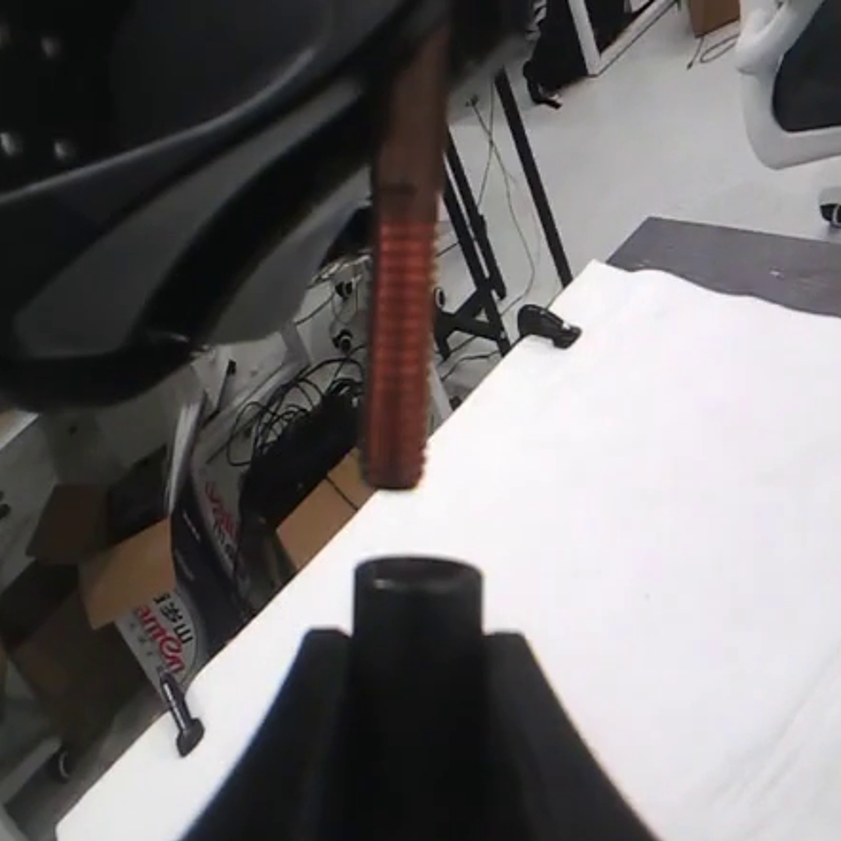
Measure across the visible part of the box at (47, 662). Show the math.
Physical size ≈ 26.6 cm
Opposite edges: (4, 594), (95, 737)
Size in the image = √((95 - 4)² + (737 - 594)²) = 169 px
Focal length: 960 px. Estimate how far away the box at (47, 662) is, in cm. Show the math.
Depth = focal length × physical size / size in the image = 960 × 26.6 / 169 = 151.1 cm
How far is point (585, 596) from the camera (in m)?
0.525
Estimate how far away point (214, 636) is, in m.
1.352
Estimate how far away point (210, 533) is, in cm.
137.9
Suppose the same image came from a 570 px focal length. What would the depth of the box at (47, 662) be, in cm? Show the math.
Depth = focal length × physical size / size in the image = 570 × 26.6 / 169 = 89.7 cm
